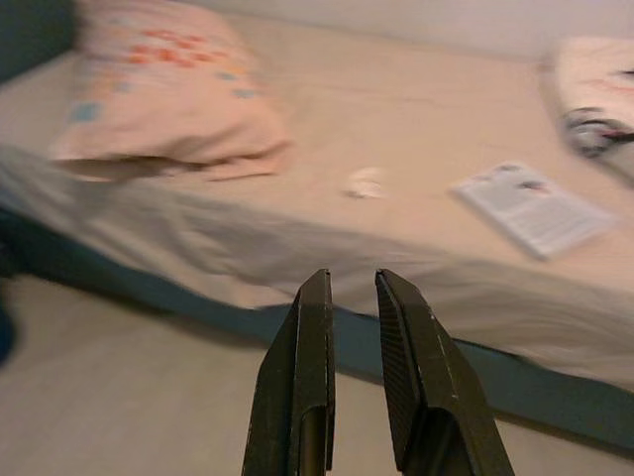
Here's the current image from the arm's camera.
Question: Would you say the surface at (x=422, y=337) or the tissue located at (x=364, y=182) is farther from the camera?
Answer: tissue located at (x=364, y=182)

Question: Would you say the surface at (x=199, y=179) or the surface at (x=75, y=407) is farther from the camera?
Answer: surface at (x=75, y=407)

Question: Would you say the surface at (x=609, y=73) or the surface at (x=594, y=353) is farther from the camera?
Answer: surface at (x=609, y=73)

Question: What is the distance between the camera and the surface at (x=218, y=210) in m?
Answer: 0.651

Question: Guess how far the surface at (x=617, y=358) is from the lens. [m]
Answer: 0.571

